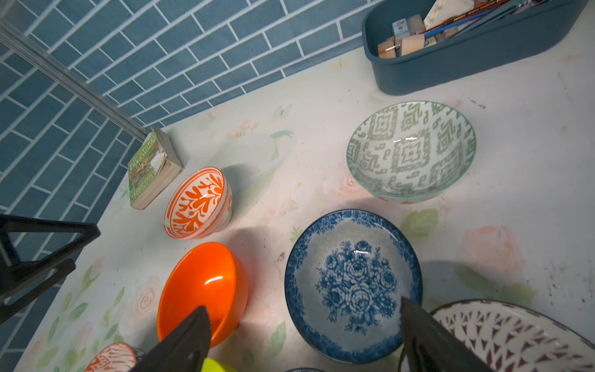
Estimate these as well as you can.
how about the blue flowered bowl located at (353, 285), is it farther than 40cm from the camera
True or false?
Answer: false
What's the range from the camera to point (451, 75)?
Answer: 29.2cm
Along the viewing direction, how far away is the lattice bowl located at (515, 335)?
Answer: 13.8cm
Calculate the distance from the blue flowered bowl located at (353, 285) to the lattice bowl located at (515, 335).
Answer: 11.9cm
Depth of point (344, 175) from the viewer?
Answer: 30.0cm
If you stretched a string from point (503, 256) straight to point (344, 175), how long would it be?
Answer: 18.1cm
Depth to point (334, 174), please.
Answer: 30.8cm
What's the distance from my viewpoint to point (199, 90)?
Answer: 60.7cm
